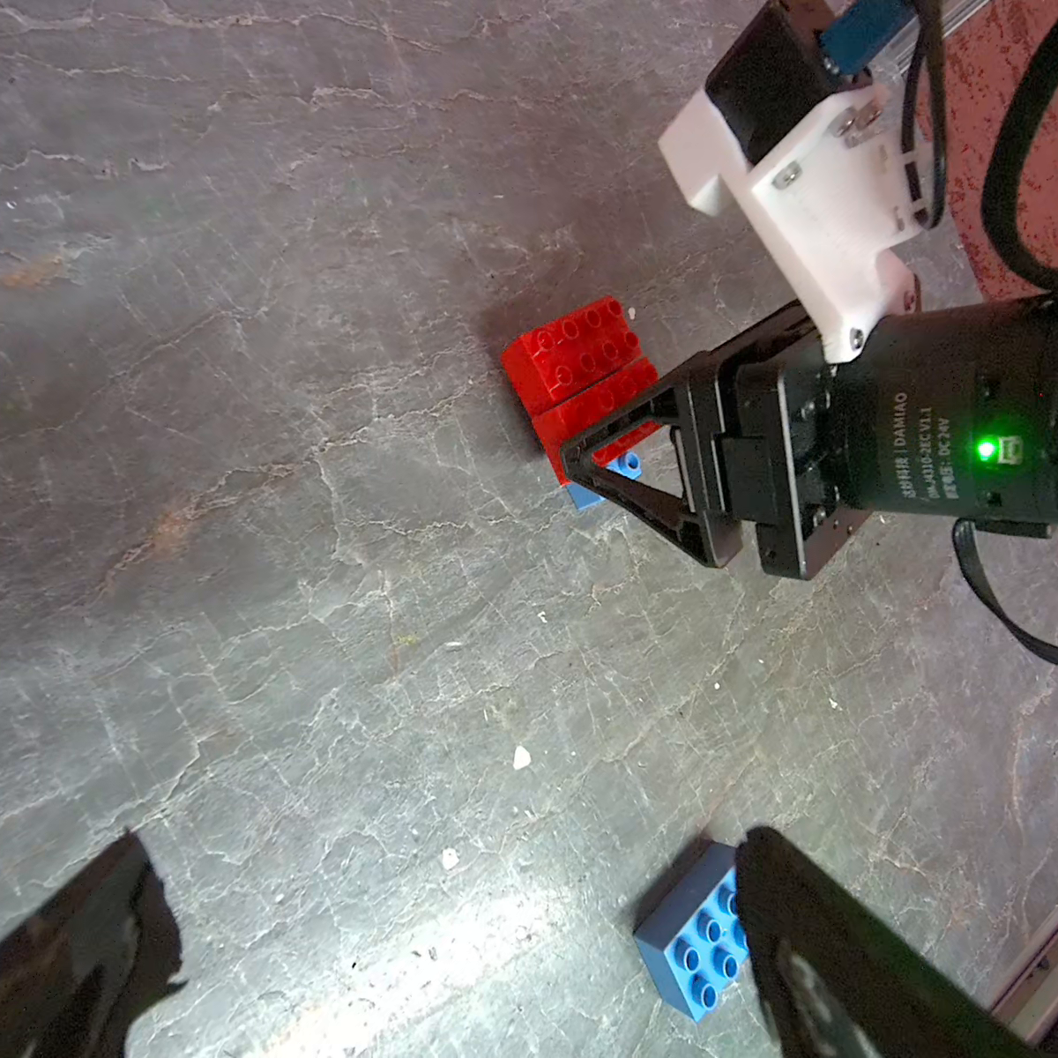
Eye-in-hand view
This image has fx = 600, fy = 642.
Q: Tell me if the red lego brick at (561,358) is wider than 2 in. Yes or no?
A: No
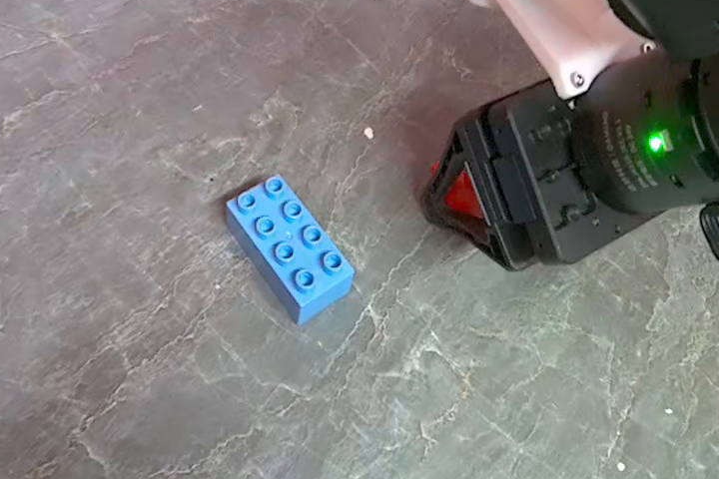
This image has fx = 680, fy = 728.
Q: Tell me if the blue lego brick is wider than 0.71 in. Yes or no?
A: Yes
